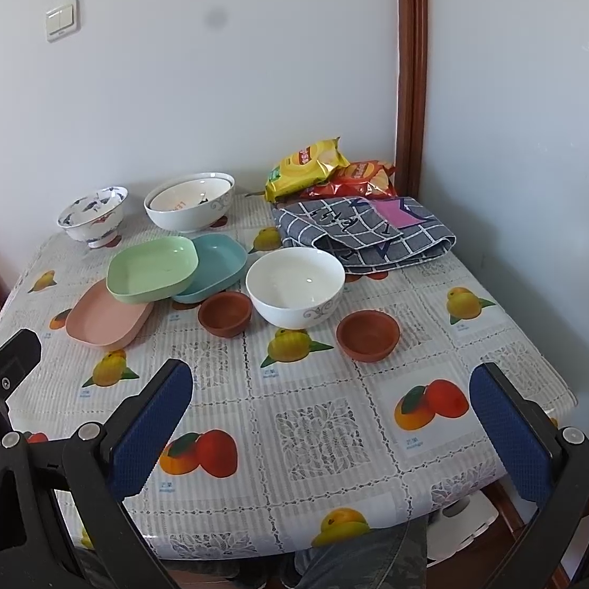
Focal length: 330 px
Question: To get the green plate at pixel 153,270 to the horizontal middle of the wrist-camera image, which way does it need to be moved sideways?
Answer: right

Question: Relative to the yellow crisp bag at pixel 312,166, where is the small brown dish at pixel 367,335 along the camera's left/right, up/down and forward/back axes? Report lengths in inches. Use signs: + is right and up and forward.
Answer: [3.2, -11.2, -9.9]

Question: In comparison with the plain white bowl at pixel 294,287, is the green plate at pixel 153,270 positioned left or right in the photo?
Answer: left

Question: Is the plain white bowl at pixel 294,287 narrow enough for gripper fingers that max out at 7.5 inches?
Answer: Yes.

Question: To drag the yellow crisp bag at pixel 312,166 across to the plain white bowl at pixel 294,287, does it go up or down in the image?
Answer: down

